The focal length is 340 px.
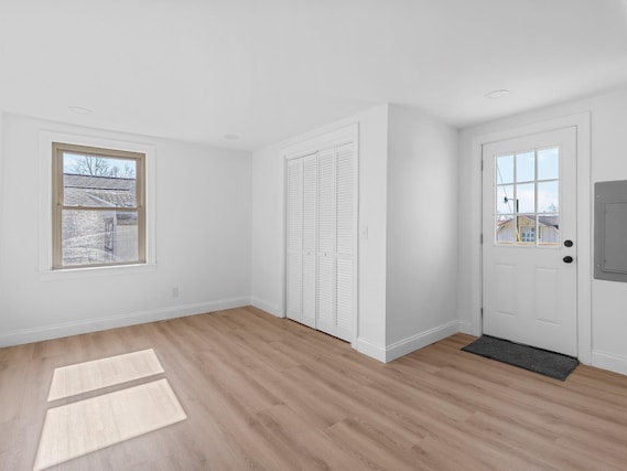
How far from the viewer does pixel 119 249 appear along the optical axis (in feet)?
14.3

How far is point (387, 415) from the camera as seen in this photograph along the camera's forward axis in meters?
2.32

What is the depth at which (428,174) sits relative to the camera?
363 centimetres

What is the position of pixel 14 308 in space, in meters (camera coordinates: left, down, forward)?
(3.15, 0.77, 3.63)

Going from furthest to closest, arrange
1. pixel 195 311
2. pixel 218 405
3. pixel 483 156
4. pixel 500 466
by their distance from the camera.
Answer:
pixel 195 311, pixel 483 156, pixel 218 405, pixel 500 466

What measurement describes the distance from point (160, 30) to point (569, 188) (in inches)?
142

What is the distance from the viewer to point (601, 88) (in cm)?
285

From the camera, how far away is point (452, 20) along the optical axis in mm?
1902

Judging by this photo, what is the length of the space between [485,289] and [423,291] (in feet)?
2.70

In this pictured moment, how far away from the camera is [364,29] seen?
6.58 feet

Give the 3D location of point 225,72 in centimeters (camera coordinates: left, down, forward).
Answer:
(66, -123, 258)

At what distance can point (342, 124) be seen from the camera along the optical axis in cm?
367

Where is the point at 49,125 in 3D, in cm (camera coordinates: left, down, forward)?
(291, -121, 379)

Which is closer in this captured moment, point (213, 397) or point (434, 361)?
point (213, 397)

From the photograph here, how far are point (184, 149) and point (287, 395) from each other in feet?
11.7

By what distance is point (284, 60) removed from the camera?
2376 mm

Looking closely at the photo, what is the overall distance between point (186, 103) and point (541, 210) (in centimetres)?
363

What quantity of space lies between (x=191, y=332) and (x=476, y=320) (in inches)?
130

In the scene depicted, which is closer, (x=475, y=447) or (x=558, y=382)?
(x=475, y=447)

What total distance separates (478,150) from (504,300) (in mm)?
1686

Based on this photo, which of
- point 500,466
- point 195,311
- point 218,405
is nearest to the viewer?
point 500,466

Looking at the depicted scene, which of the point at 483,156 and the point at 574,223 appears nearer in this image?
the point at 574,223

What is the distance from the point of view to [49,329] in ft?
12.5
